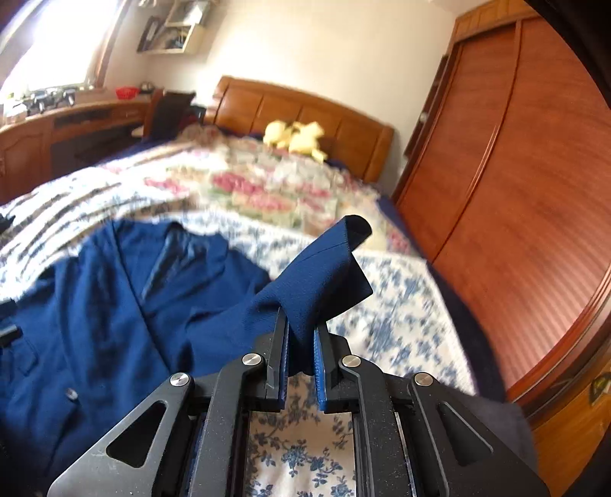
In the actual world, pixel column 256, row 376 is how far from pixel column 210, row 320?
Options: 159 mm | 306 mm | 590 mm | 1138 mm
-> 306 mm
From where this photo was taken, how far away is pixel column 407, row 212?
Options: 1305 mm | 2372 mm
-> 1305 mm
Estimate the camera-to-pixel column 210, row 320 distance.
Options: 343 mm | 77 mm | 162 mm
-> 343 mm
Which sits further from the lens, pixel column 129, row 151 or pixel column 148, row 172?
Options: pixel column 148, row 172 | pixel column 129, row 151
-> pixel column 129, row 151
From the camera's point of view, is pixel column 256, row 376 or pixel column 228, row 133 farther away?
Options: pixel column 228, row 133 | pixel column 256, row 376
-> pixel column 228, row 133
